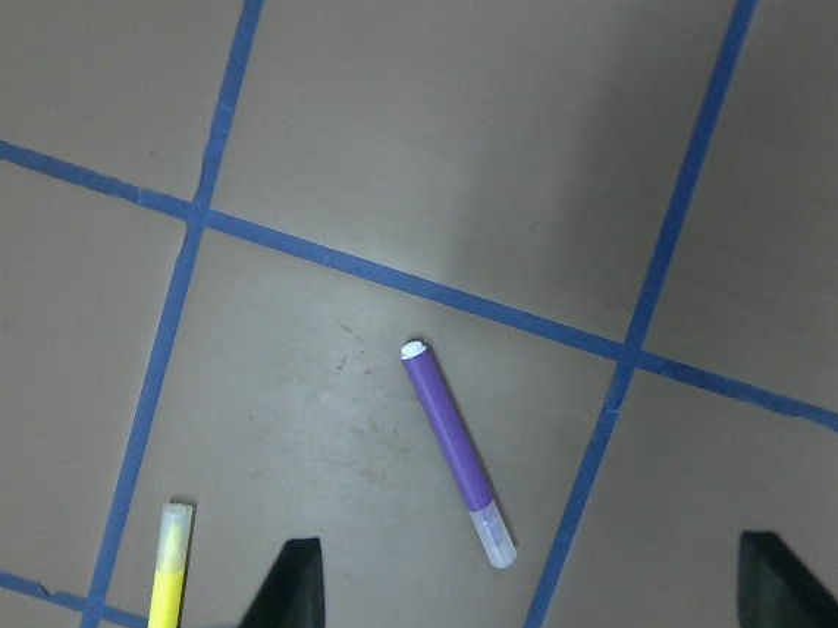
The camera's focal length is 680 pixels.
How far is it, along the gripper's heading, from the fingertips to the purple pen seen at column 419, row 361?
[A] 201 millimeters
[B] 93 millimeters
[C] 137 millimeters
[D] 295 millimeters
A

You're trying to reach the purple pen. Move left or right?
[A] left
[B] right
A

Need the vertical delta between the gripper's pointing axis and the purple pen in gripper coordinates.
6 millimeters up

